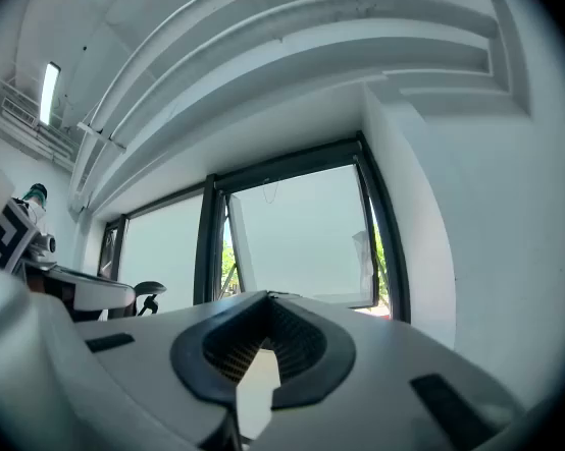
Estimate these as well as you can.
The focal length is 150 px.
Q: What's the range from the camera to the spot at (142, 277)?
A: I'd estimate 1234 mm.
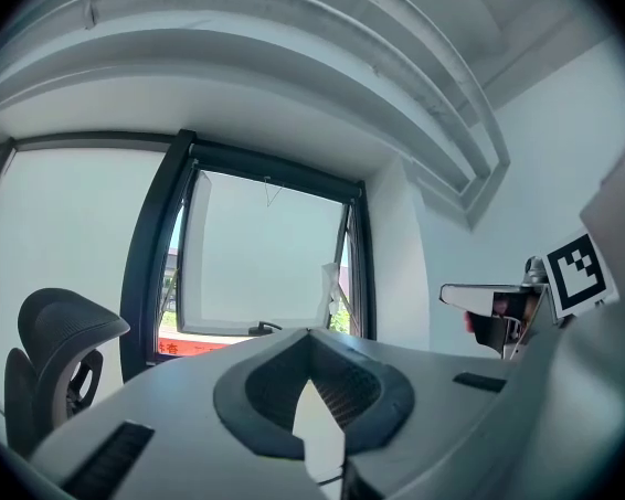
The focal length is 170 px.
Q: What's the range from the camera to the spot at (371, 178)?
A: I'd estimate 833 mm.
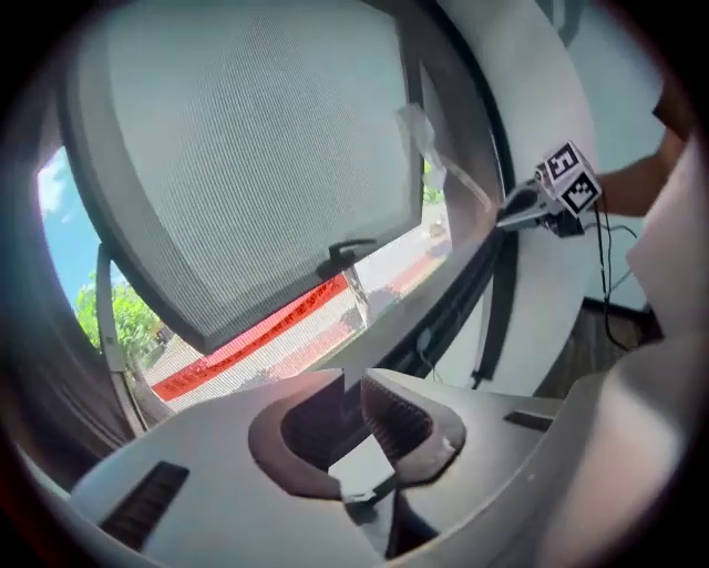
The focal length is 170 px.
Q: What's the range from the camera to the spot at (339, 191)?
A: I'd estimate 385 mm.
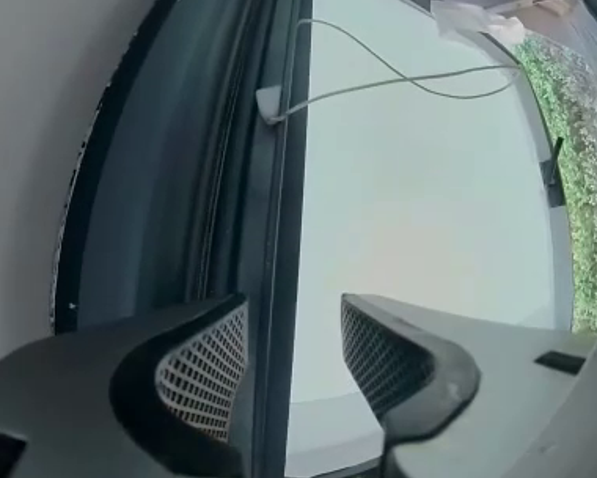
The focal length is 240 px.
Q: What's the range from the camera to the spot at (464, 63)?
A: I'd estimate 374 mm.
